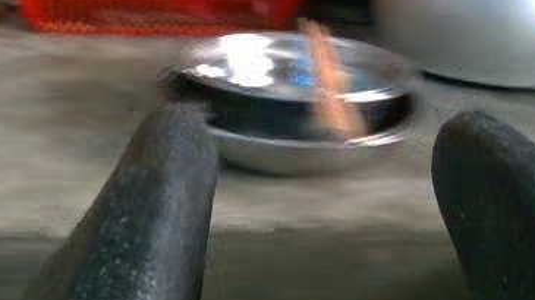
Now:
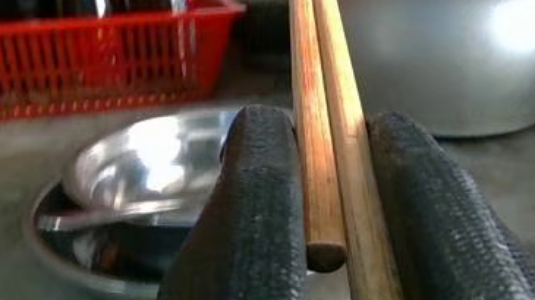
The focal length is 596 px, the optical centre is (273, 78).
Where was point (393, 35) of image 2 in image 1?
out of view
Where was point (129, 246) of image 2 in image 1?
[233, 115]
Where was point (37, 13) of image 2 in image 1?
out of view
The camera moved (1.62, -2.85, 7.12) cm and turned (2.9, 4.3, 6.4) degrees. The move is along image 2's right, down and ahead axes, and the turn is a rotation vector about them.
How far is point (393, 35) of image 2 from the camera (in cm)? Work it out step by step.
In image 1: out of view, so can't triangulate
Depth ≈ 39.5 cm
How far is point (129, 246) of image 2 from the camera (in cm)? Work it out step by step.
In image 1: (233, 115)
Lens distortion: small
Without the rotation = (233, 115) rotated by (-2.9, -4.3, -6.4) degrees = (194, 153)
Shift in y = 153 - 246 = -93 px
Pixels from centre = 153 - 78 = 75 px
Depth = (focal length × move down - pixels from centre × move ahead) / shift = (596 × (-2.85) - 75 × 7.12) / (-93) = (-1698.6 - 534) / (-93) = -2232.6 / (-93) = 24.0 cm
